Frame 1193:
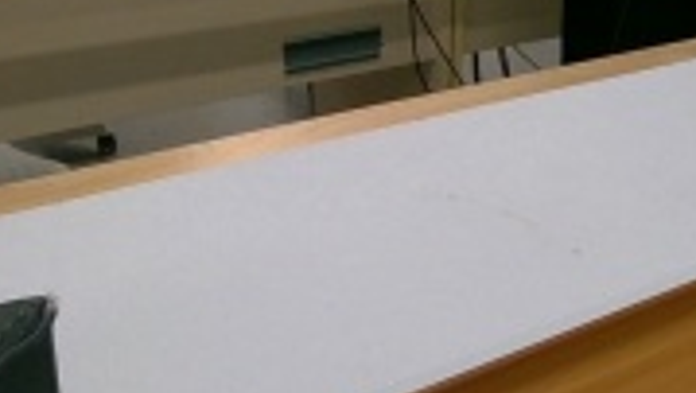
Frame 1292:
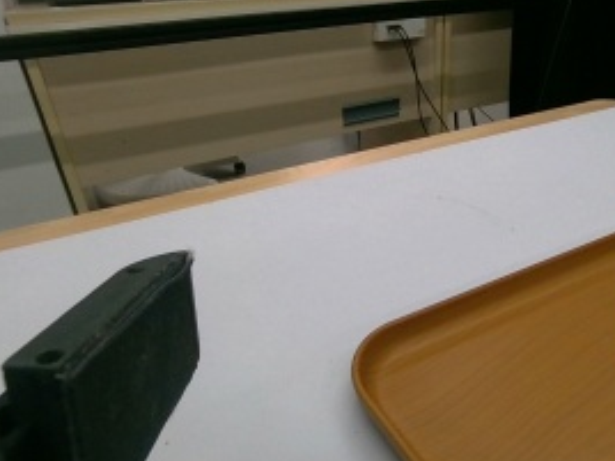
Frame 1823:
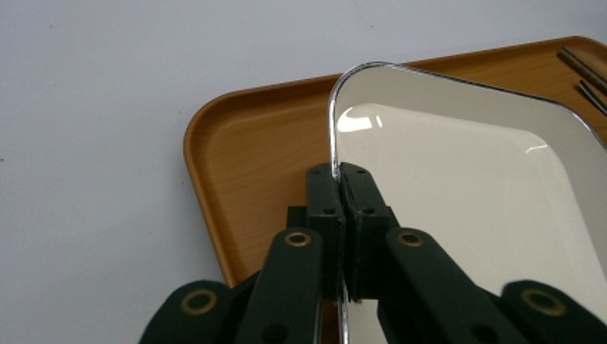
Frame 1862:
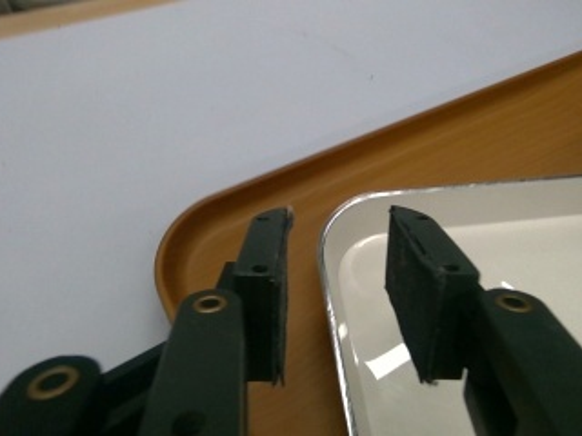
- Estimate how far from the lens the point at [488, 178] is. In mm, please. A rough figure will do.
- around 185 mm
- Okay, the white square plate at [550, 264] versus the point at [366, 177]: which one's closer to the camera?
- the white square plate at [550, 264]
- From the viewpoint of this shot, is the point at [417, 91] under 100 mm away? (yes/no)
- no
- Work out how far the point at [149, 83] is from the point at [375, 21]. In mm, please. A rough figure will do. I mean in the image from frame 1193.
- around 443 mm
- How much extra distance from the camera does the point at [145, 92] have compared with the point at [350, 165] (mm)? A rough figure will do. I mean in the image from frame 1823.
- around 45 mm
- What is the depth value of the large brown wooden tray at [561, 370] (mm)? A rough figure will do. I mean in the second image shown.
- around 193 mm
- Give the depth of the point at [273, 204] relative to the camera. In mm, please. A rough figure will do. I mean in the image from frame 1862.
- around 175 mm
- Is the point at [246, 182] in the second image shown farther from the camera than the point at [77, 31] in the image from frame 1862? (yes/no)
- yes
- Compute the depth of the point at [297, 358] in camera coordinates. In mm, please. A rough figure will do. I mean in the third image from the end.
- around 224 mm
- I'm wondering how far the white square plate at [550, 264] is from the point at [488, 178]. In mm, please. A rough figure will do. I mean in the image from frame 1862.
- around 49 mm
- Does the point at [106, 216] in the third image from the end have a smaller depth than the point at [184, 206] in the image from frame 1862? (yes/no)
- no
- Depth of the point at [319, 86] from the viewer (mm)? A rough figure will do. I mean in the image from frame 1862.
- around 239 mm
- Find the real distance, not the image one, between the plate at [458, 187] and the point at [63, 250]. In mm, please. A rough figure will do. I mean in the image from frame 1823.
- around 182 mm
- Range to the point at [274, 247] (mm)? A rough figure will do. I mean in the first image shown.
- around 336 mm
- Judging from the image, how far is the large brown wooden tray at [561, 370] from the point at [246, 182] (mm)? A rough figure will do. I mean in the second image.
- around 347 mm
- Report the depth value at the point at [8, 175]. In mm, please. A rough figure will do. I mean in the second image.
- around 1215 mm
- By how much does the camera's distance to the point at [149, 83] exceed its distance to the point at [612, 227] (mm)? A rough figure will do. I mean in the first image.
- around 1103 mm
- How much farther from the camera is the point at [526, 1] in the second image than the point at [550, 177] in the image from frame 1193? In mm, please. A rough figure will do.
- 879 mm
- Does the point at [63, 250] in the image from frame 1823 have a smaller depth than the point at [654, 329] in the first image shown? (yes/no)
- yes
